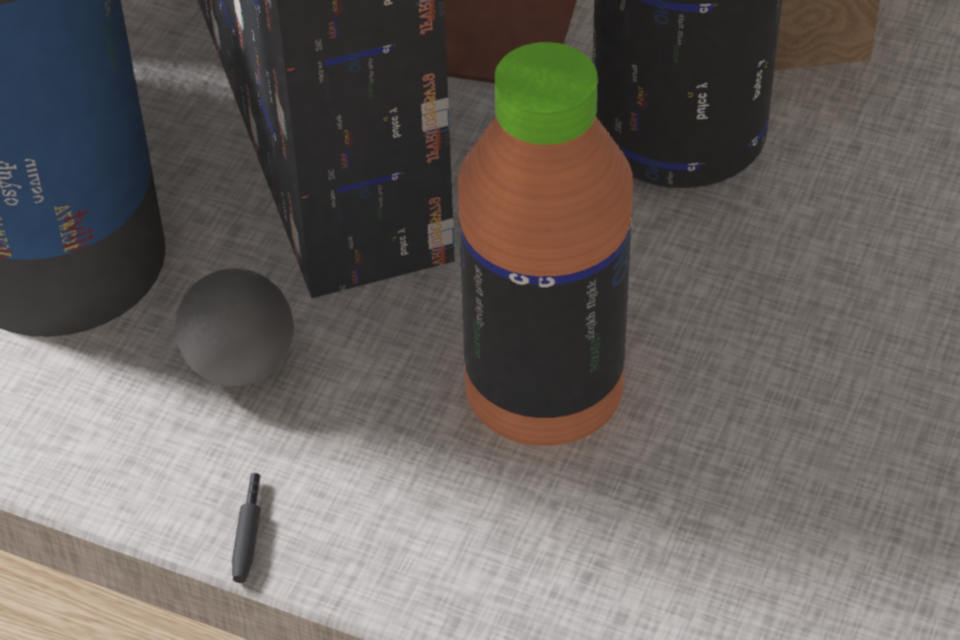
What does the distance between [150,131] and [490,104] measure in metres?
0.129

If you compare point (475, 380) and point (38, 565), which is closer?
point (475, 380)

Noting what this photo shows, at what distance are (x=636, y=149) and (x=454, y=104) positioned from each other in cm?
8.3

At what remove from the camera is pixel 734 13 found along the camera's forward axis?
0.742m

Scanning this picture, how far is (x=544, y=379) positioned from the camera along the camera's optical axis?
0.704m

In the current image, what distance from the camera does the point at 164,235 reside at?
0.797m

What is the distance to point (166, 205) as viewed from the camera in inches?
31.77

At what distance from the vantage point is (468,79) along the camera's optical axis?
848 millimetres

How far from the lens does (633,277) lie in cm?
77.9

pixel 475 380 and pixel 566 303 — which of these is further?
pixel 475 380

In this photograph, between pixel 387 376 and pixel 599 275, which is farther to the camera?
pixel 387 376

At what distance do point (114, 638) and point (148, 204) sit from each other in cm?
91.1

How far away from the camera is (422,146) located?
0.737 meters

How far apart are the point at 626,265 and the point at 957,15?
0.818 feet

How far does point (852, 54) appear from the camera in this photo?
847 mm

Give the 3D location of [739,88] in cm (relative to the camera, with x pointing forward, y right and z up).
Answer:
(77.1, 9.1, 8.1)

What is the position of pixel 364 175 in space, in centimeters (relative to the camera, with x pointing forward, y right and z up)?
(73.8, -3.9, 4.9)
